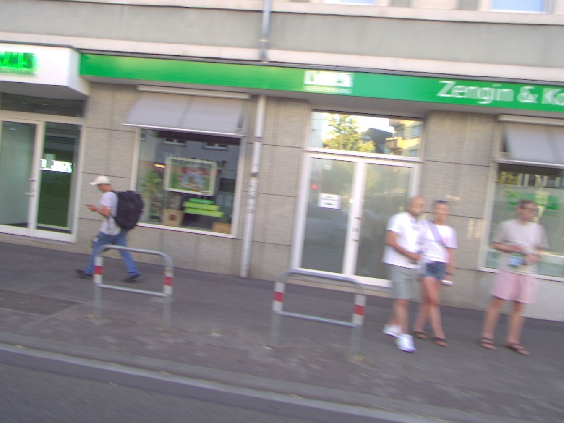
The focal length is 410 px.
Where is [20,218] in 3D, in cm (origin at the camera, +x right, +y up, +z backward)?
(-650, -17, -1004)

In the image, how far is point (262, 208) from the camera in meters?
7.64

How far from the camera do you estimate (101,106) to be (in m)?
7.97

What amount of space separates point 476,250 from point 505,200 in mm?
956

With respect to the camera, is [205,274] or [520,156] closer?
[520,156]

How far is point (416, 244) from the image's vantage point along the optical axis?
5198 mm

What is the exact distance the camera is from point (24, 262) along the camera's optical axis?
682 cm

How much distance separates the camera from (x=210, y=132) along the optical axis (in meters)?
7.10

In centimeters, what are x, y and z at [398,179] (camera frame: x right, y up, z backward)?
(213, 56, -772)

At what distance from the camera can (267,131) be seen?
7.62 m

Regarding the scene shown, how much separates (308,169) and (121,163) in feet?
12.0

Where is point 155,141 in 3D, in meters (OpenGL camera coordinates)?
(-2.69, 1.42, -8.70)

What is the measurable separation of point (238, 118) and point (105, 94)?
2.82 meters

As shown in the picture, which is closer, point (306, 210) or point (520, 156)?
point (520, 156)

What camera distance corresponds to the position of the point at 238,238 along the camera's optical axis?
7696mm

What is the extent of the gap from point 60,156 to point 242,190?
17.5ft

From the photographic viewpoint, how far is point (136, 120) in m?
7.29

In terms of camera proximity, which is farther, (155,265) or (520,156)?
(155,265)

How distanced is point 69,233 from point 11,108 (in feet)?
9.95

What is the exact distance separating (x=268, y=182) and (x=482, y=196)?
12.2 feet

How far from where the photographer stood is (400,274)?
5125 mm
